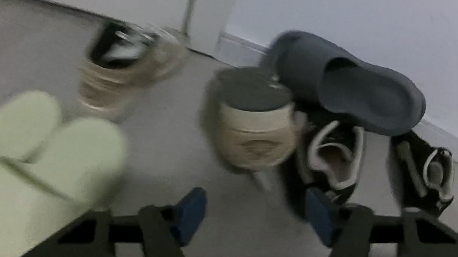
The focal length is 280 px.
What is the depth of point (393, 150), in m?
0.511
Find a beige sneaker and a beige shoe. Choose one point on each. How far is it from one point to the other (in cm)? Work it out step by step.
Beige sneaker: at (112, 77), depth ≈ 28.1 cm
Beige shoe: at (258, 131), depth ≈ 26.1 cm
Gap across the image ≈ 17.6 cm
Depth gap = 28.1 − 26.1 = 2.0 cm
Straight-line distance = √(gap across the image² + depth gap²) = √(17.6² + 2.0²) = 17.7 cm
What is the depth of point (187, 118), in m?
0.386
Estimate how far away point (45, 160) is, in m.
0.228
